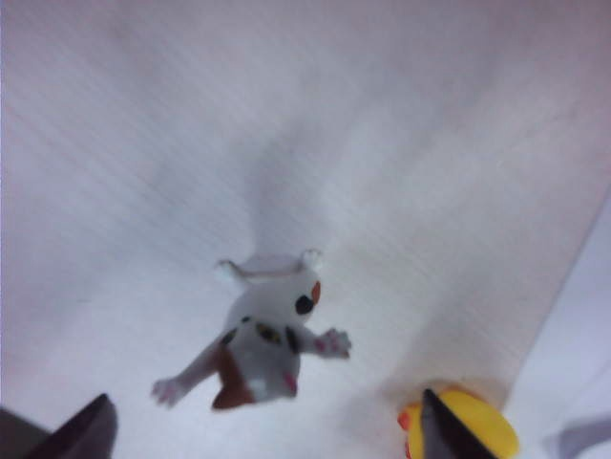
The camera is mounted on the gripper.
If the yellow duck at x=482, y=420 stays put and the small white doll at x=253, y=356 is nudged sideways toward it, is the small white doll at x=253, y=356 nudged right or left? Right.
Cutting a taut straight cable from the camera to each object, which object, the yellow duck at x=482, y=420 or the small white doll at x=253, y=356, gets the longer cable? The yellow duck.
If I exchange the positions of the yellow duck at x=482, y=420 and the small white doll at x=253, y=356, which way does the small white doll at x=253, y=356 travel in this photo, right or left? Right.
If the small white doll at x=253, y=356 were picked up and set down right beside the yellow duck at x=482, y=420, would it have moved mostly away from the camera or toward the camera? Away from the camera.
